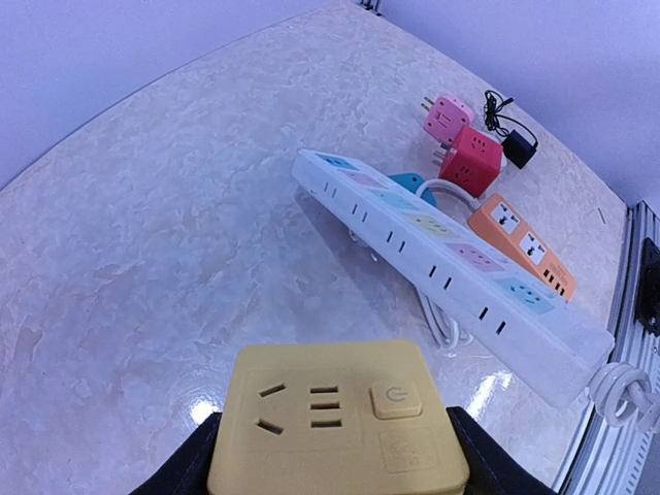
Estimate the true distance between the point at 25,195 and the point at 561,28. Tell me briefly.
Approximately 85.2 cm.
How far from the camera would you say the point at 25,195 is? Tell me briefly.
It's roughly 31.5 cm from the lens.
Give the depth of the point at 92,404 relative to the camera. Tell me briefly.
Roughly 24.9 cm from the viewpoint.
